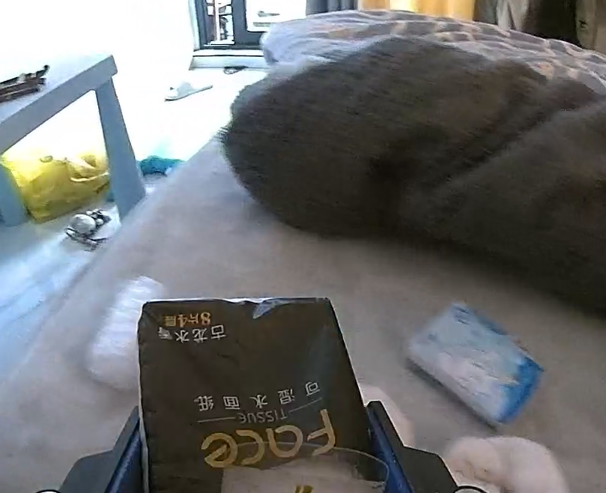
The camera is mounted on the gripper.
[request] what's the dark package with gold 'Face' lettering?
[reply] pack of face tissues
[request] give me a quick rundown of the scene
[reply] Looks like a bedroom, with the camera over a grey padded surface that has a big dark blanket bunched up on it. A dark packet is at the gripper, with a smaller packet and some white fluffy items nearby. On the left there's a light blue table or bench with a yellow bag on the floor under it.
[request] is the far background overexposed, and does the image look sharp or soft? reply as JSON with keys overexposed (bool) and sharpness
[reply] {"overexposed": true, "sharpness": "soft"}
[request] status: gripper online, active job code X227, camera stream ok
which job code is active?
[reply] X227
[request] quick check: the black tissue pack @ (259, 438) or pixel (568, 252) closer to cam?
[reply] The black tissue pack @ (259, 438)
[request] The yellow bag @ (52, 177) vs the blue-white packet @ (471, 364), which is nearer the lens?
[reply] The blue-white packet
